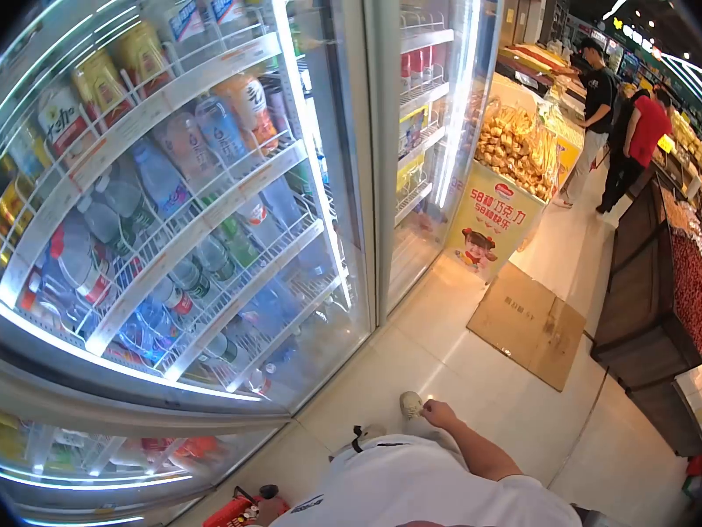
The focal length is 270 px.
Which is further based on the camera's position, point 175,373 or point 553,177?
point 553,177

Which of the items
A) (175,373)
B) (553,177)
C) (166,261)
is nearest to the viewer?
(166,261)

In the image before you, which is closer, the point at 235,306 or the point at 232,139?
the point at 232,139

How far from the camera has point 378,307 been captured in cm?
112.1

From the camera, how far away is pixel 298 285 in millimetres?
1100

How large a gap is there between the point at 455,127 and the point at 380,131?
702 millimetres

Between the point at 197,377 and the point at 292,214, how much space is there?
0.728 meters

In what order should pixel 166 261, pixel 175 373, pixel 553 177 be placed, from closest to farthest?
pixel 166 261 < pixel 175 373 < pixel 553 177

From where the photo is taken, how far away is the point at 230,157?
447 millimetres

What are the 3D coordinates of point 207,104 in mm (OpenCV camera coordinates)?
(-250, -277, 360)

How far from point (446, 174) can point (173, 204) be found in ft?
3.705

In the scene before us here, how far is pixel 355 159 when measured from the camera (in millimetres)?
443

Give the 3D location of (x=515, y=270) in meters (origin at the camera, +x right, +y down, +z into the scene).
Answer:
(1.093, 0.043, 1.560)

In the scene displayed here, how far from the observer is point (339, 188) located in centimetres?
55.2

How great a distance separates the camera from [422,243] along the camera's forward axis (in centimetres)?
156.8

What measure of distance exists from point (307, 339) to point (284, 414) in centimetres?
41.1

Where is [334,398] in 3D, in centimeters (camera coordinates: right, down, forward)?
(-9.7, 79.2, 144.0)

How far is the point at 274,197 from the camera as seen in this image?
64.1 cm

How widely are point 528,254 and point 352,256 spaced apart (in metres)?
1.873

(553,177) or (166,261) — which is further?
(553,177)

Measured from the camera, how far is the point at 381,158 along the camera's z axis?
0.488 m

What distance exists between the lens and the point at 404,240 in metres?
1.461

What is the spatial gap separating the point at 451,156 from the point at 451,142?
0.074 meters
